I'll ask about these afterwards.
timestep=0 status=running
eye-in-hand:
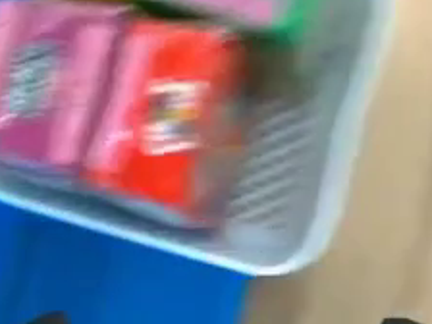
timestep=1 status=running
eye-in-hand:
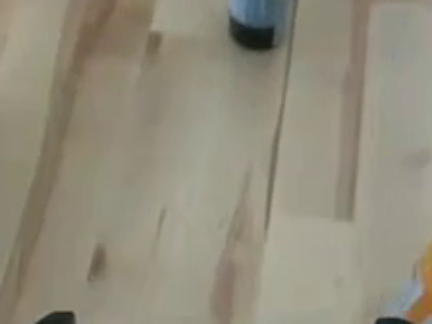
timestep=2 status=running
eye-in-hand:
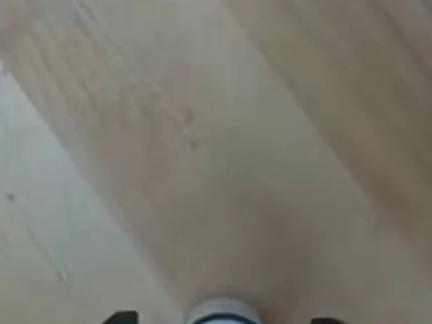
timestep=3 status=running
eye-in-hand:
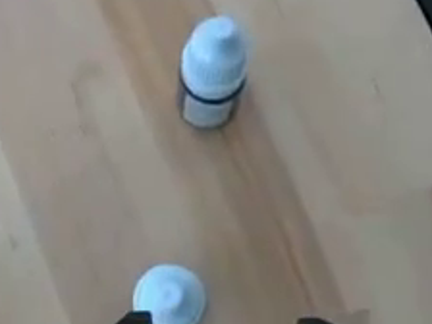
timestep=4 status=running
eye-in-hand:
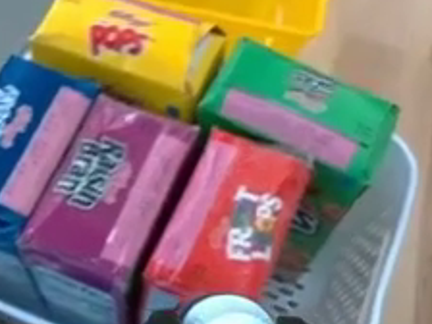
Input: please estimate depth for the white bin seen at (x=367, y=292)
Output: The white bin seen at (x=367, y=292) lies at roughly 27.3cm from the camera.
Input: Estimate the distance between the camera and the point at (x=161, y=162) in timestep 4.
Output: The depth at the point at (x=161, y=162) in timestep 4 is 23.2cm.
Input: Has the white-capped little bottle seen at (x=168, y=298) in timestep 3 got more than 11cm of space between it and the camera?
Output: yes
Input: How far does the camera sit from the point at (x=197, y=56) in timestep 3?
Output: In camera coordinates, the point at (x=197, y=56) in timestep 3 has a depth of 16.0cm.
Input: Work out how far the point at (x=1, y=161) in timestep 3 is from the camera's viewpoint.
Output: The depth of the point at (x=1, y=161) in timestep 3 is 18.6cm.
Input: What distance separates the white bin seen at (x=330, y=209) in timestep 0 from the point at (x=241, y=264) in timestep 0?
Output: The real-world distance between the white bin seen at (x=330, y=209) in timestep 0 and the point at (x=241, y=264) in timestep 0 is approximately 4.3cm.
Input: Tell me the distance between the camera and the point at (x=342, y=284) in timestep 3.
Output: The point at (x=342, y=284) in timestep 3 has a depth from the camera of 18.8cm.
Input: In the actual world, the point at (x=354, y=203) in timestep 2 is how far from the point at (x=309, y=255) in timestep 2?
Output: From the point at (x=354, y=203) in timestep 2 to the point at (x=309, y=255) in timestep 2 it is 1.4cm.
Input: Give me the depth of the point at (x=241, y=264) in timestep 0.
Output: The distance from the camera to the point at (x=241, y=264) in timestep 0 is 26.2cm.
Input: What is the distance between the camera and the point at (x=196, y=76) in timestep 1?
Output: As far as I can tell, the point at (x=196, y=76) in timestep 1 is 37.7cm from the camera.
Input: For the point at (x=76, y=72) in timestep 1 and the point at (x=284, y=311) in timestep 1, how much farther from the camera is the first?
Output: Relative to the camera, the point at (x=76, y=72) in timestep 1 is deeper than the point at (x=284, y=311) in timestep 1 by 7.3cm.
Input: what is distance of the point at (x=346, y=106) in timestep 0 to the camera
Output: Along the camera's viewing axis, the point at (x=346, y=106) in timestep 0 is 26.8cm out.
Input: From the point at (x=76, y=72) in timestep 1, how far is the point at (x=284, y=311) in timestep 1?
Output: The direct distance between the point at (x=76, y=72) in timestep 1 and the point at (x=284, y=311) in timestep 1 works out to 18.8cm.
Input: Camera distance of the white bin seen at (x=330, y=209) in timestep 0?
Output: The white bin seen at (x=330, y=209) in timestep 0 sits 26.3cm from the camera.
